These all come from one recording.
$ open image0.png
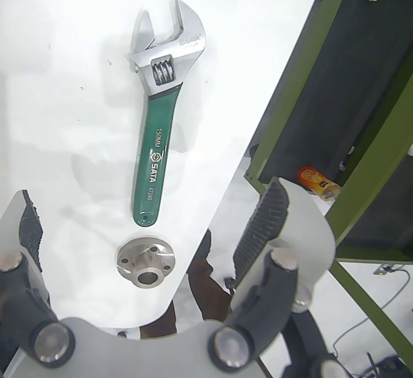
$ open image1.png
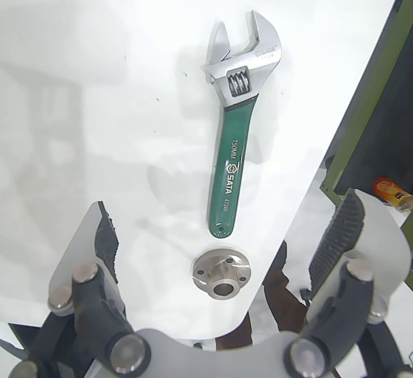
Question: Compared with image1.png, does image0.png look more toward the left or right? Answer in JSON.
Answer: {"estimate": "right"}

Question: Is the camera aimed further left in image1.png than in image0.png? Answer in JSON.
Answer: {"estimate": "yes"}

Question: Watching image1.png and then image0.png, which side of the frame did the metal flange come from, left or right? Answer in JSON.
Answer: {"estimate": "right"}

